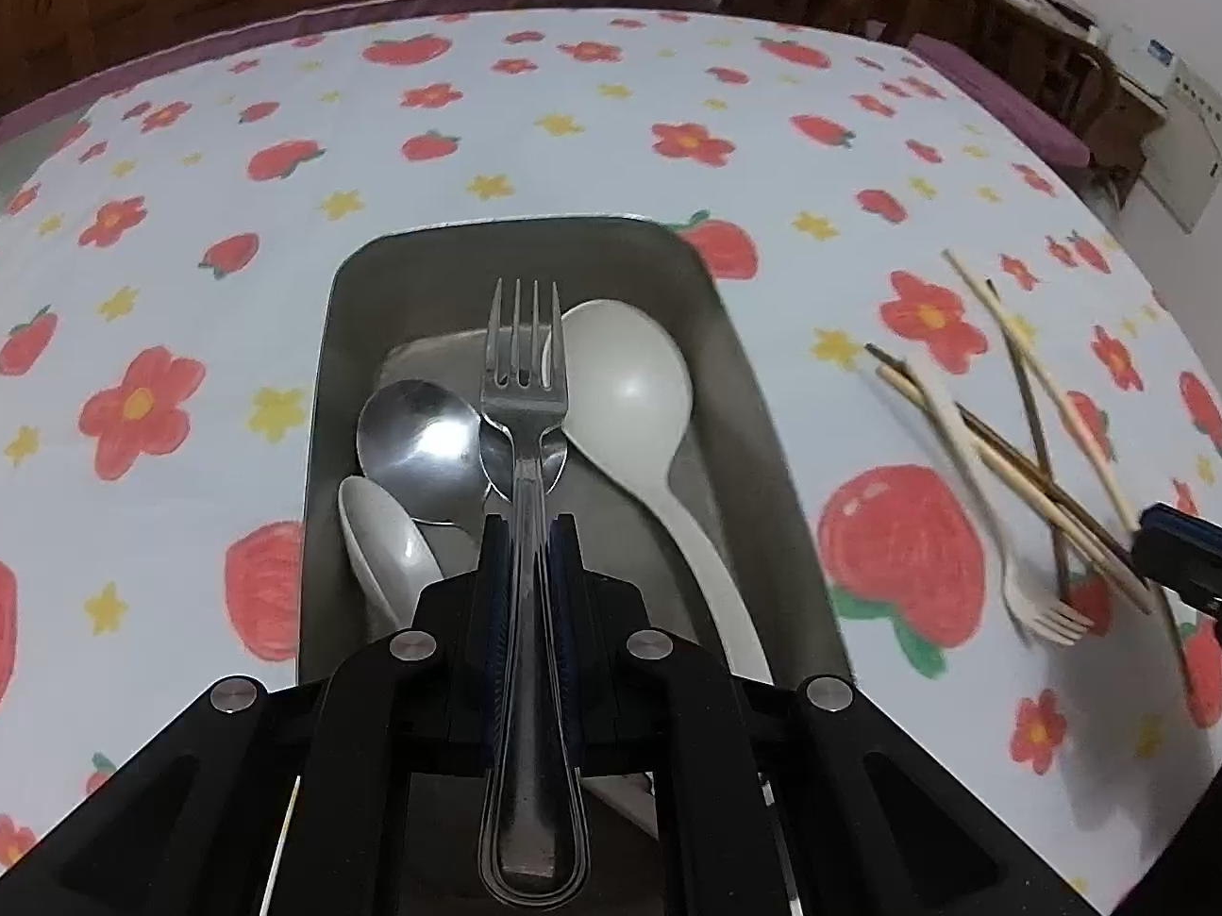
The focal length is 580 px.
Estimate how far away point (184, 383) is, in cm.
22.2
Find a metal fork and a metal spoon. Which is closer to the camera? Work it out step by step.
Metal fork: at (533, 829), depth ≈ 7.4 cm
Metal spoon: at (424, 442), depth ≈ 17.4 cm
Compare the depths: 7.4 < 17.4
Answer: metal fork
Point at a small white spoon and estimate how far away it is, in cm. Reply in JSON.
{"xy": [392, 561], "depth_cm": 15.2}
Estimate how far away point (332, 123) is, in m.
0.358
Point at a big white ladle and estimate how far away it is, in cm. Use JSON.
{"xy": [627, 374], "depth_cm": 19.1}
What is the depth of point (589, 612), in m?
0.090
